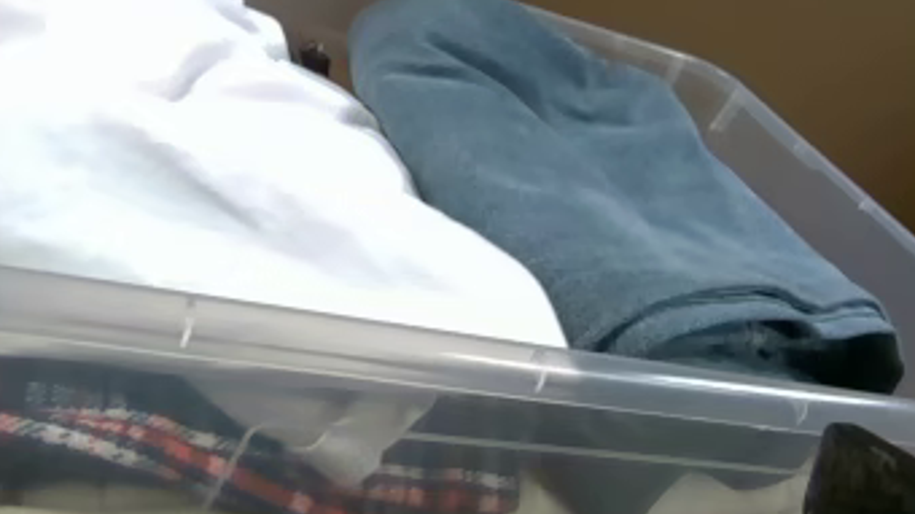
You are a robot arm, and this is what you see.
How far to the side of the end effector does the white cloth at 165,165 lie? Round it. Left 0.06 m
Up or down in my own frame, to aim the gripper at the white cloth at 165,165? Down
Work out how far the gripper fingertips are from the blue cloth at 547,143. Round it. Approx. 0.26 m
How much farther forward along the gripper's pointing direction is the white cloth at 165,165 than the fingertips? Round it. Approx. 0.13 m
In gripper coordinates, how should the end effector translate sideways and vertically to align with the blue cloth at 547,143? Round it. Right 0.06 m; down 0.08 m
